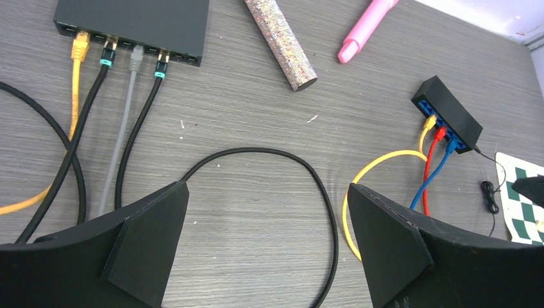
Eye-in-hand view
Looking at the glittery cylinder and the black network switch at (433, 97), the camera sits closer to the glittery cylinder.
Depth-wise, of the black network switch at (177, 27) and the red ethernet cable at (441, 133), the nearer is the black network switch.
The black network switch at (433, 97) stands three centimetres high.
